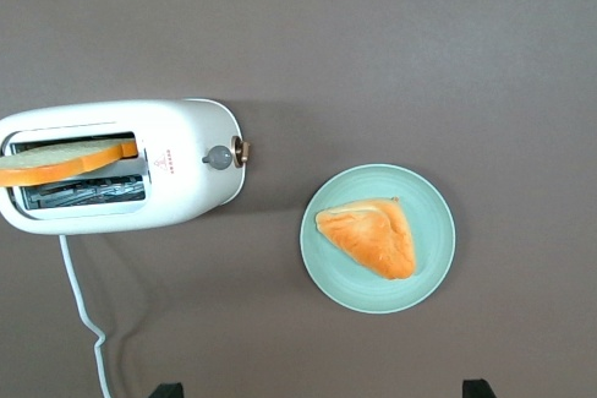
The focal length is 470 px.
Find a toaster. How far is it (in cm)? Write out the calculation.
Location: (187, 168)
Edges: (112, 102), (123, 229)
Span in pixels = sqrt((123 - 112)**2 + (229 - 102)**2) = 127 px
Physical span ~ 12.5 cm
Distance from the camera = focal length * physical span / span in pixels = 470 * 12.5 / 127 = 46.3 cm
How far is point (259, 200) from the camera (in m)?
0.622
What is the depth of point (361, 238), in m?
0.580
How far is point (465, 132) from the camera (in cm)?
59.2
